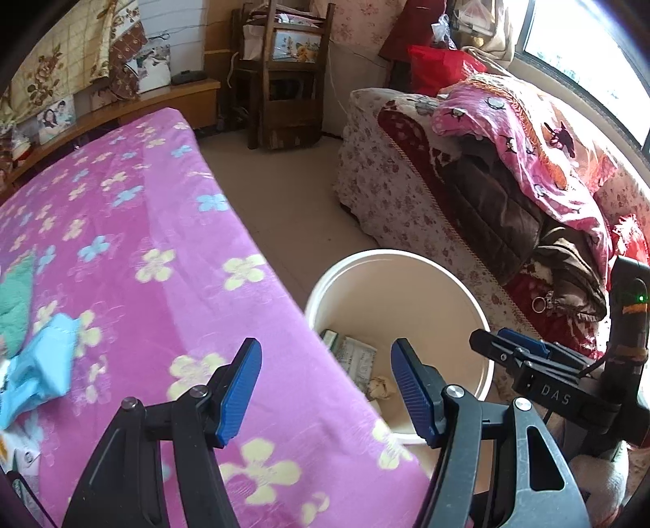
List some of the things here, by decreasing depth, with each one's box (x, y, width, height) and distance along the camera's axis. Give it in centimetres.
1. wooden chair: [231, 0, 104, 149], 108.3 cm
2. floral covered sofa: [335, 88, 315, 405], 62.2 cm
3. white plastic bucket: [305, 249, 189, 196], 41.9 cm

